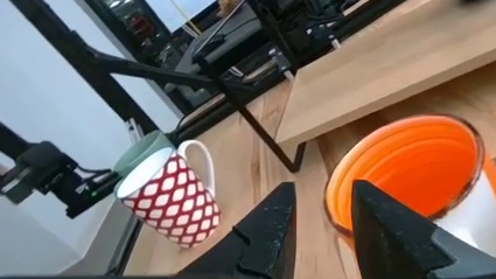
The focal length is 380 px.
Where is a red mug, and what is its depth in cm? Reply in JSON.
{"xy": [162, 190], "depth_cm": 41.4}
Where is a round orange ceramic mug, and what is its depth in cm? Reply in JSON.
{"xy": [423, 159], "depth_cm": 23.0}
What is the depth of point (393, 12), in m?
0.701
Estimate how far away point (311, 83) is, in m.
0.524
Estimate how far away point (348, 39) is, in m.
0.726
